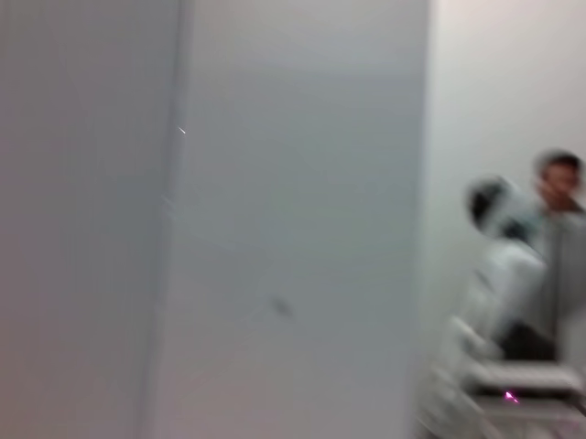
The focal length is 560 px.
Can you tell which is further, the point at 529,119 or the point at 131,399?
the point at 529,119

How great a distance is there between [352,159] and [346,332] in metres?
0.27

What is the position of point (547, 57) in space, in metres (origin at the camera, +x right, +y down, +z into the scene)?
(1.066, -0.679, 2.312)

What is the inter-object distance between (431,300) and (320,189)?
1.51 m

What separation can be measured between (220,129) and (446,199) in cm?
158.1

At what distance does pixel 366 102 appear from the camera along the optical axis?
2.875 ft

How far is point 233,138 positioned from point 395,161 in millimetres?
266

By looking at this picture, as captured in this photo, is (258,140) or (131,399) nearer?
(131,399)

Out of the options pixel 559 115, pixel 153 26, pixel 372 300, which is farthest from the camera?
pixel 559 115

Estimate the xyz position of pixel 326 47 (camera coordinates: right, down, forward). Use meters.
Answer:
(0.063, -0.281, 0.898)

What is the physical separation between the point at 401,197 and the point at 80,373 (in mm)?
516

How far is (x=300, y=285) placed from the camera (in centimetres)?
87.9

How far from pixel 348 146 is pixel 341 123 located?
0.126ft

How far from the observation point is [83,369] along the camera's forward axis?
22.52 inches

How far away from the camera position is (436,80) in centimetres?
237.2

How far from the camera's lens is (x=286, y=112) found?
905 millimetres

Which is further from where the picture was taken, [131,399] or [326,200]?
[326,200]

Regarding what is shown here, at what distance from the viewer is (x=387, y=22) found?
2.895ft

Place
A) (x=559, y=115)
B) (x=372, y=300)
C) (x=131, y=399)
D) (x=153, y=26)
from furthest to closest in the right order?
(x=559, y=115) → (x=372, y=300) → (x=153, y=26) → (x=131, y=399)

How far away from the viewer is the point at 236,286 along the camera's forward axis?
899mm

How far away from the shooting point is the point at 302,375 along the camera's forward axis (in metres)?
0.86

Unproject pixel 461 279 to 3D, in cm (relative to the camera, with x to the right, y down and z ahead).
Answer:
(69.5, 23.0, 224.2)

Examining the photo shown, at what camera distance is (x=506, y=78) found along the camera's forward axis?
232.7 cm
